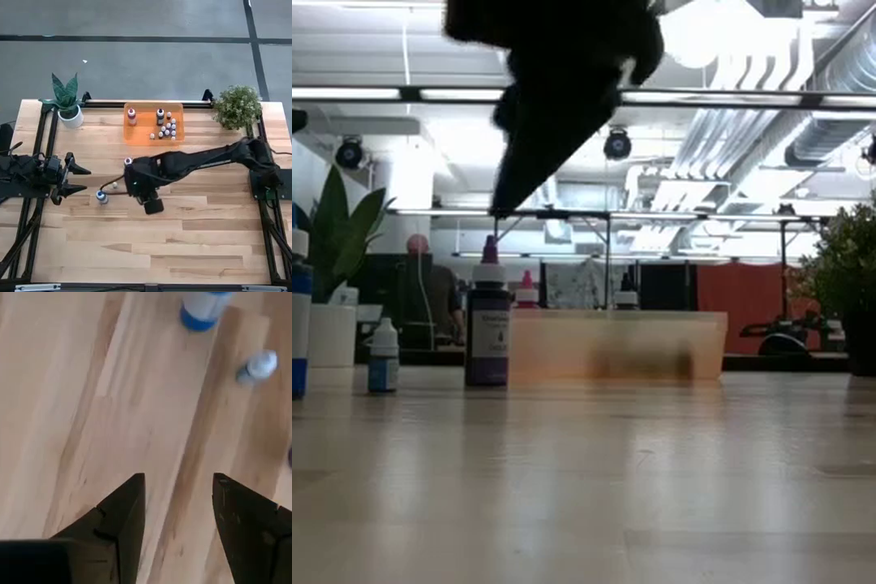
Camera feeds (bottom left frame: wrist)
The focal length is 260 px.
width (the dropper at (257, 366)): 21 mm
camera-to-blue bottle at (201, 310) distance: 197 mm
